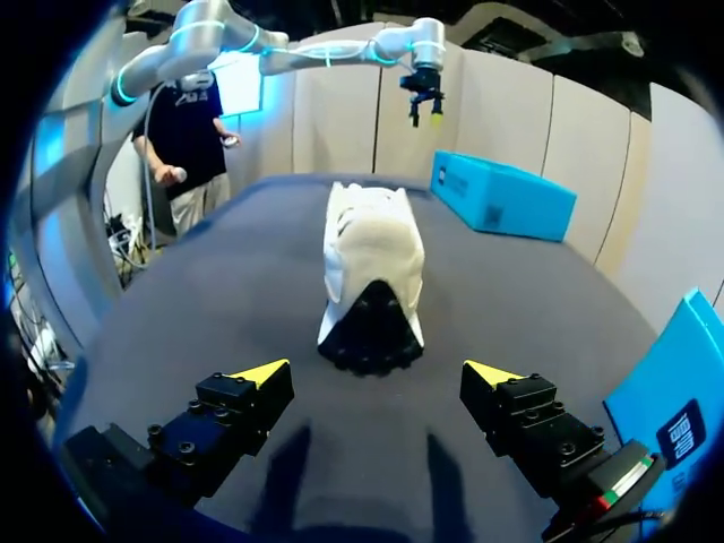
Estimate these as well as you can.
Please report the distance between the lens and the spot at pixel (x=438, y=401). -> approximately 6.6 inches
Estimate depth: the spot at pixel (x=518, y=163). -> approximately 63.0 inches
Between the spot at pixel (x=272, y=339) and the spot at pixel (x=213, y=248), which is nearer the lens? -> the spot at pixel (x=272, y=339)
Taking the spot at pixel (x=369, y=233) as the closer one, how much farther is the spot at pixel (x=300, y=94)? -> approximately 50.9 inches
I'd like the distance from the camera to the spot at pixel (x=541, y=387). -> approximately 2.6 inches
